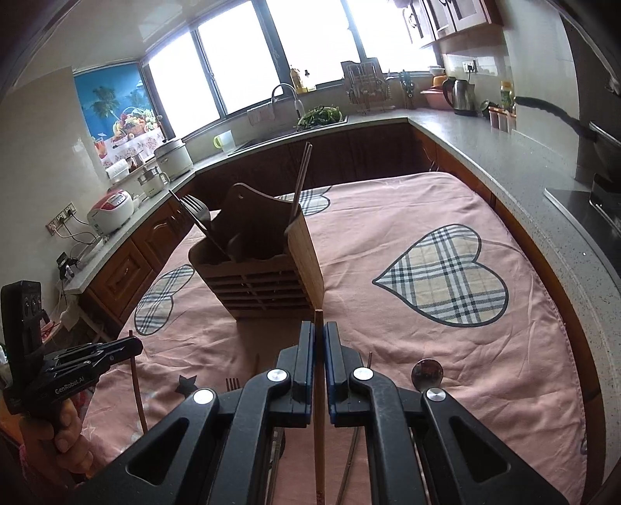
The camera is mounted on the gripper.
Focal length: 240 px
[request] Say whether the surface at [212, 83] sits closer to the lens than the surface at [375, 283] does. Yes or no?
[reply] no
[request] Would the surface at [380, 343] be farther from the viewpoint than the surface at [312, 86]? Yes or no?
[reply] no
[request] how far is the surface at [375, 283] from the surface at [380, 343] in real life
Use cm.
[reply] 10 cm
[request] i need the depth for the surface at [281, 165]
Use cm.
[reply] 138 cm
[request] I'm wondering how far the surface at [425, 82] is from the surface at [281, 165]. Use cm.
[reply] 126 cm
